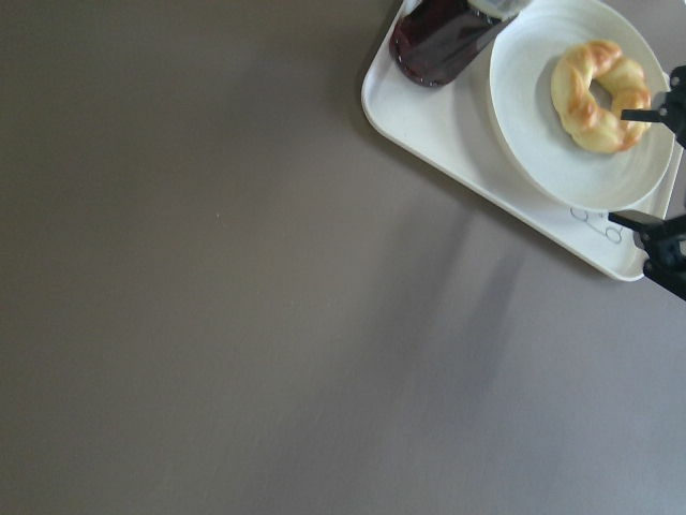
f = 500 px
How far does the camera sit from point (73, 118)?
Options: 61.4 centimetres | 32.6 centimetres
32.6 centimetres
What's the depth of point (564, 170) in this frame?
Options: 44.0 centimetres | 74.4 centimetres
44.0 centimetres
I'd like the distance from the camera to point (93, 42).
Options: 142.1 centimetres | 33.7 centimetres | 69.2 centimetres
33.7 centimetres
